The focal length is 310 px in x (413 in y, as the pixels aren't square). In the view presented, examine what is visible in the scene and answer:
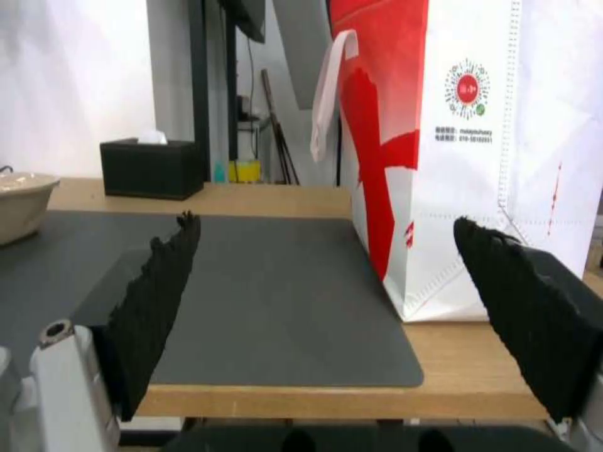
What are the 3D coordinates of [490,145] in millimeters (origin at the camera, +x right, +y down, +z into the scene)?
(195, -62, 318)

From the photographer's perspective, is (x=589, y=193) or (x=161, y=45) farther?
(x=161, y=45)

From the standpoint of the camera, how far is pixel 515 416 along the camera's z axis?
298 millimetres

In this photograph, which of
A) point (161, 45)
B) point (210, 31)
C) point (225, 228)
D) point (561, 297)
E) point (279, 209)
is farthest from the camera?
point (210, 31)

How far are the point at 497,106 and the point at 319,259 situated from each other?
0.280m

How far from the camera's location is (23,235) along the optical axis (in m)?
0.491

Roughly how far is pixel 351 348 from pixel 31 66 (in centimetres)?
103.1

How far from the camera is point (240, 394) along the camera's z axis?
11.03 inches

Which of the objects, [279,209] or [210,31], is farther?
[210,31]

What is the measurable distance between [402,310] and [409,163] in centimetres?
12.7

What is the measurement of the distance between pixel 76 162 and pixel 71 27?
10.68 inches

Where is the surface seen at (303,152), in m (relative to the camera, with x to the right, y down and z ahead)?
(-0.003, -0.538, 3.053)

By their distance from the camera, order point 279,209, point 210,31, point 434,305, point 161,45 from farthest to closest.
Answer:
point 210,31 > point 161,45 > point 279,209 > point 434,305

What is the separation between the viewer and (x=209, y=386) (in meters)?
0.281

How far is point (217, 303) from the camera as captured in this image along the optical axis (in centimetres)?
37.9

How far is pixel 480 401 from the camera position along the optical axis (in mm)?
293

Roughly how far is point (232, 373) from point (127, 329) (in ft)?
0.764

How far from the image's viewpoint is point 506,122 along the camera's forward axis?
0.315m

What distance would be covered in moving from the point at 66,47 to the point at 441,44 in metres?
0.959

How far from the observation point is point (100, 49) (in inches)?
32.35

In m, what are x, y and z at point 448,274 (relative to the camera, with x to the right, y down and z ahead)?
(0.162, 0.042, 0.342)

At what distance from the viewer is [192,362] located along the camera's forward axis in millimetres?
302

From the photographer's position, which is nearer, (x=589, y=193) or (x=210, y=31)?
(x=589, y=193)
